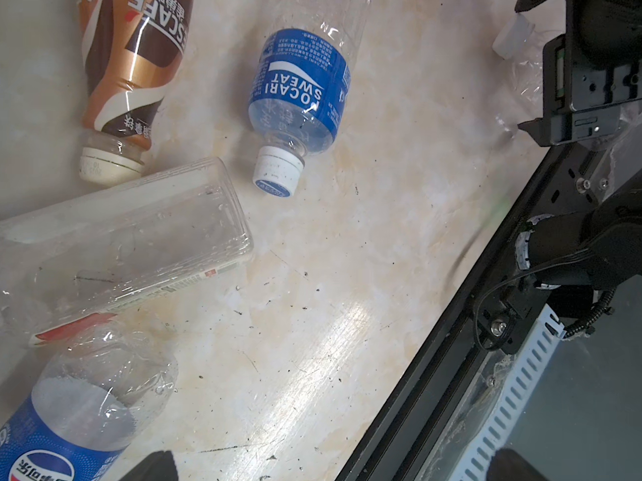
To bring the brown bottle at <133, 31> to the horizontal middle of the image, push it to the right.
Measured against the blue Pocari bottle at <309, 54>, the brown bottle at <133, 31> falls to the left in the image.
